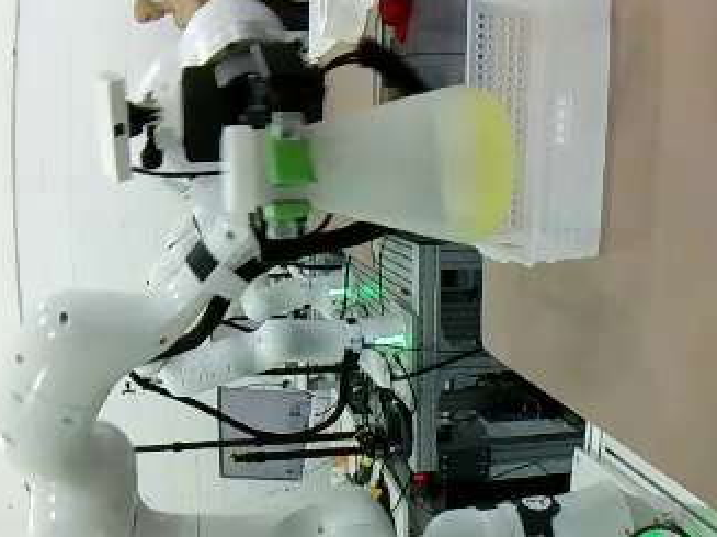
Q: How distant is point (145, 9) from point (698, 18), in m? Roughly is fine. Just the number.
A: 3.47
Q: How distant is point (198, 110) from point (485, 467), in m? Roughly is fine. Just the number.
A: 1.83
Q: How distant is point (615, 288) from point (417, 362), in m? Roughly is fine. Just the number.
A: 1.32
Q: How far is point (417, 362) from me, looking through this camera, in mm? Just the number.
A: 2005
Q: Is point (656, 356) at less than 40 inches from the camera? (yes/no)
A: Yes.
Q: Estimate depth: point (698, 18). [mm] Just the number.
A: 571
